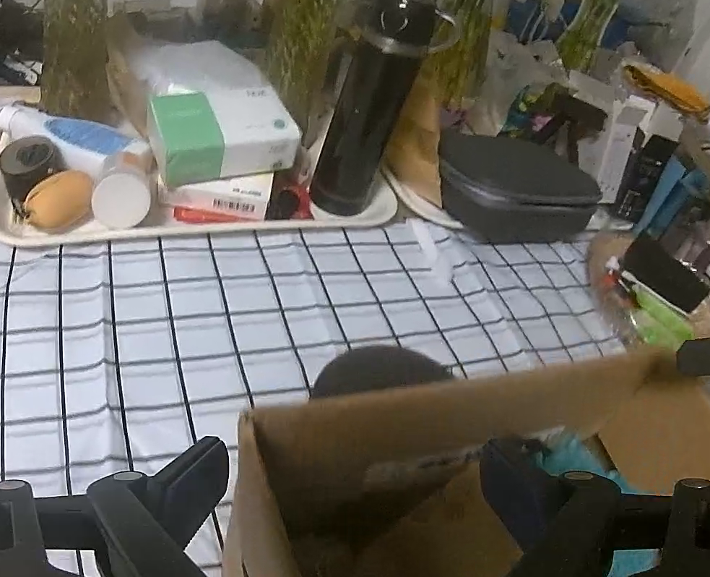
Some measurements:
Give me the depth of the cardboard box seen at [432, 421].
=> 22.7 cm
